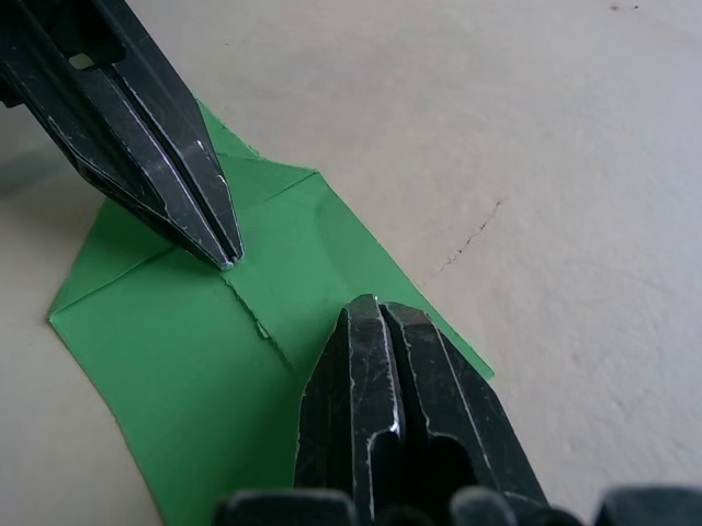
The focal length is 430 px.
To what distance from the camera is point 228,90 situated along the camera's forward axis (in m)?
0.142

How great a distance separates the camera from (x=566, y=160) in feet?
0.422

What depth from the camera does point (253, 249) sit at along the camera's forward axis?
4.50 inches

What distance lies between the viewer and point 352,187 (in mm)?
123

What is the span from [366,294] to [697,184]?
0.341 ft

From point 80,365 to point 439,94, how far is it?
0.129 meters

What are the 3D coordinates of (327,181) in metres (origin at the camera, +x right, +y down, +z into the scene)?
(-0.007, -0.023, 0.125)

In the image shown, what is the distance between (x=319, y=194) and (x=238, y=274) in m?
0.033

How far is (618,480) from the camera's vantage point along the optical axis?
8.5 centimetres

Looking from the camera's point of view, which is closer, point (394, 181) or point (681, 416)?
point (681, 416)

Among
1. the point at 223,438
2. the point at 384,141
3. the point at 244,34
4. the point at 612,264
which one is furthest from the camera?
the point at 244,34

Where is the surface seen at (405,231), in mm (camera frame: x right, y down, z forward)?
(14, -8, 115)

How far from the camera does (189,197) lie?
0.342 feet

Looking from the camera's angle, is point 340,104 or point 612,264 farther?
point 340,104

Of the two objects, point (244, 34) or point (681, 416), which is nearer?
point (681, 416)

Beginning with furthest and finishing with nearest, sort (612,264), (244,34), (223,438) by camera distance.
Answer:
(244,34) → (612,264) → (223,438)

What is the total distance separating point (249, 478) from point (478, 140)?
0.362 feet

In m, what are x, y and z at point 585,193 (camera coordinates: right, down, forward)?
(0.067, -0.019, 0.122)

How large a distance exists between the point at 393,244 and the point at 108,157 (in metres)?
0.072

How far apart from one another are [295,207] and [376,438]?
78mm

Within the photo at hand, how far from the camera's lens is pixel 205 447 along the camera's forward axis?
89 millimetres

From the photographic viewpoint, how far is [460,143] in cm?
13.1

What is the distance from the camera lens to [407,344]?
0.240ft
